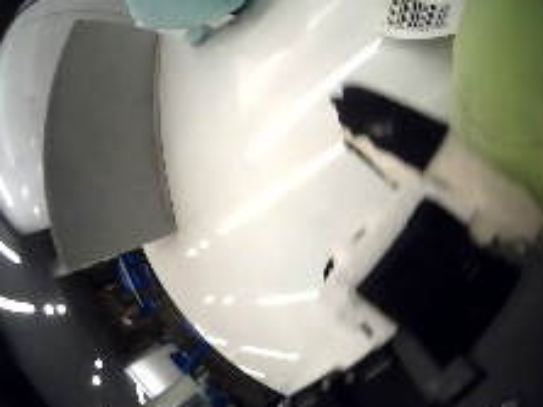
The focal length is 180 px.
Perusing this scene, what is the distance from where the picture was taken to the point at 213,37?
0.13 meters

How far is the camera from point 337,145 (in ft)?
0.30

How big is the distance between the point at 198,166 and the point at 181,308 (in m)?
0.38

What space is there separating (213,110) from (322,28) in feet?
0.36

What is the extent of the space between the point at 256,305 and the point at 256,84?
20.2cm

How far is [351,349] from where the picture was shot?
0.12 metres

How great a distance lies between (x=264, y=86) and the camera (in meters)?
0.11

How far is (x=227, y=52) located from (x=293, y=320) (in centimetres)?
24.0

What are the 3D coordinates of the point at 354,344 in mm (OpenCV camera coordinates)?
(62, 119, 119)

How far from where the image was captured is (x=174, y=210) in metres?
0.24

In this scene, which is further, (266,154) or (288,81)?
(266,154)

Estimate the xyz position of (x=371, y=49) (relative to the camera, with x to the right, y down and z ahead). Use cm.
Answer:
(4.8, -7.8, 6.4)

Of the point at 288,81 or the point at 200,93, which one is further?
the point at 200,93

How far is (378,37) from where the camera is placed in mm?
59

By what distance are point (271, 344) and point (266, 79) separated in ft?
0.88

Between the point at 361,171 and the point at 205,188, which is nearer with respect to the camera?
the point at 361,171

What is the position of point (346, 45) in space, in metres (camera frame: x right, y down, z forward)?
(0.037, -0.084, 0.070)

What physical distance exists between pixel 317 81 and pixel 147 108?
238 mm

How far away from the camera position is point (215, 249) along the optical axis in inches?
7.80

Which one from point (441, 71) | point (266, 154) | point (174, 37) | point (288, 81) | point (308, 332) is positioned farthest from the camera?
point (174, 37)

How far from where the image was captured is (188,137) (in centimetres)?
18.0

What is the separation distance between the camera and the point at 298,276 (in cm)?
13.4

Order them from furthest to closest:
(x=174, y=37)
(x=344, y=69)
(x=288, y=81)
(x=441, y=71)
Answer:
(x=174, y=37) > (x=288, y=81) > (x=344, y=69) > (x=441, y=71)
